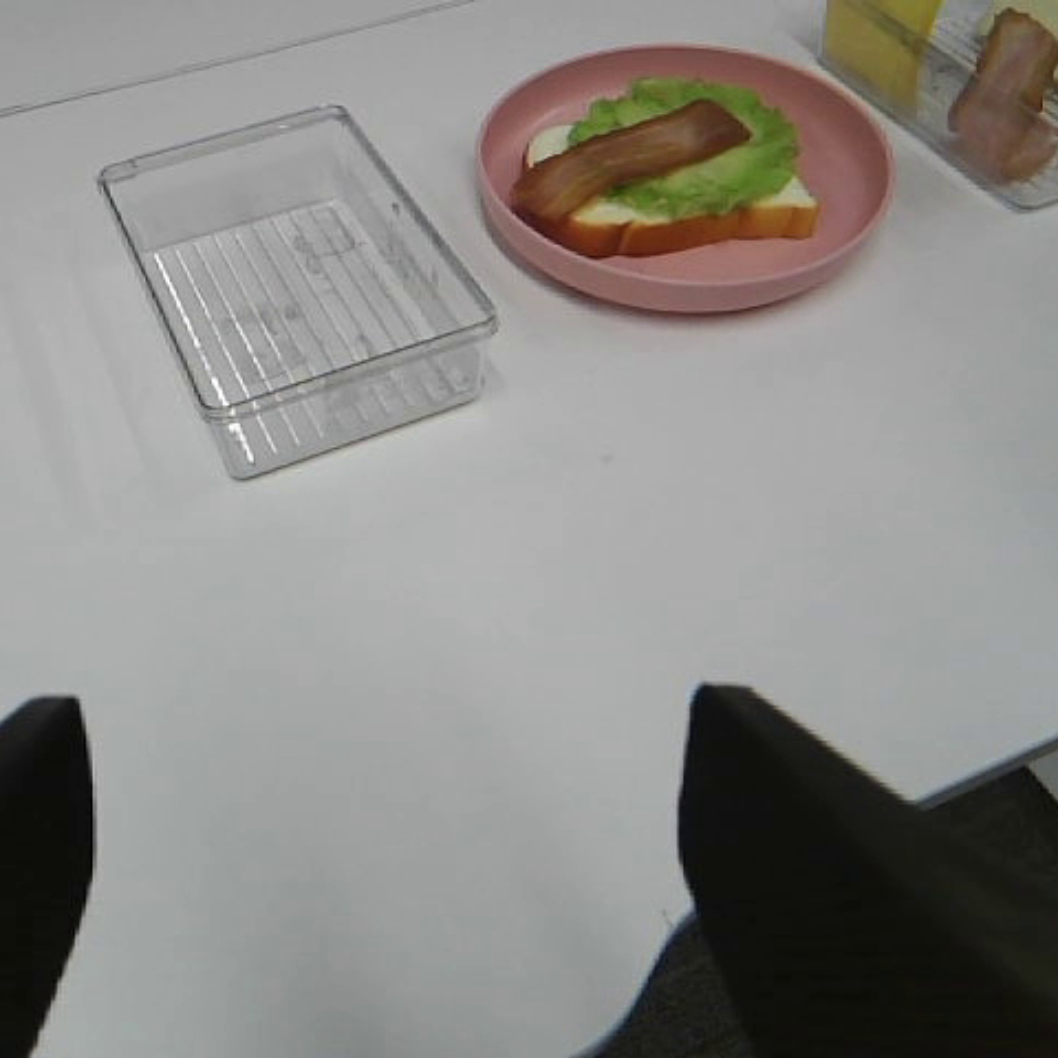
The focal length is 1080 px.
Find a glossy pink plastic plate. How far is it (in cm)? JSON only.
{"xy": [843, 164], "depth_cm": 57.2}
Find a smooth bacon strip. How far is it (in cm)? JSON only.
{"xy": [702, 131], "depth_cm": 56.3}
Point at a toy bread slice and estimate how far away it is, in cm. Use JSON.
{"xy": [602, 230], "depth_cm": 54.2}
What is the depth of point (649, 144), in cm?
55.8
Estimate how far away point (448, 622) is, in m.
0.42
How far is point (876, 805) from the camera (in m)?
0.09
